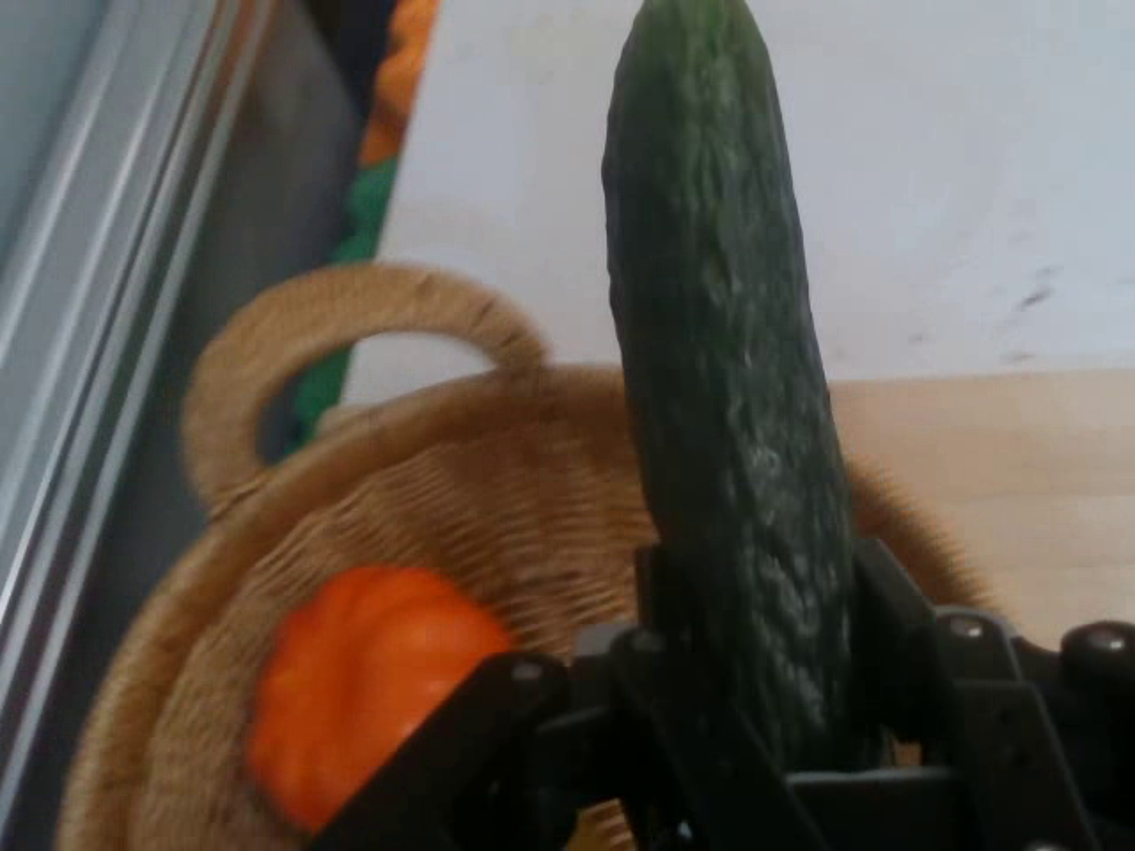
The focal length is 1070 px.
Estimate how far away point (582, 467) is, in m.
0.325
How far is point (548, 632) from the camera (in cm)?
33.4
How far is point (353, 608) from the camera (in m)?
0.289
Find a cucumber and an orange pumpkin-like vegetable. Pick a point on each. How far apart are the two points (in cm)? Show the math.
Cucumber: at (727, 389), depth ≈ 14.9 cm
Orange pumpkin-like vegetable: at (367, 656), depth ≈ 27.7 cm
Gap across the image ≈ 9.8 cm
Depth gap = 27.7 − 14.9 = 12.8 cm
Total distance = √(gap across the image² + depth gap²) = √(9.8² + 12.8²) = 16.1 cm
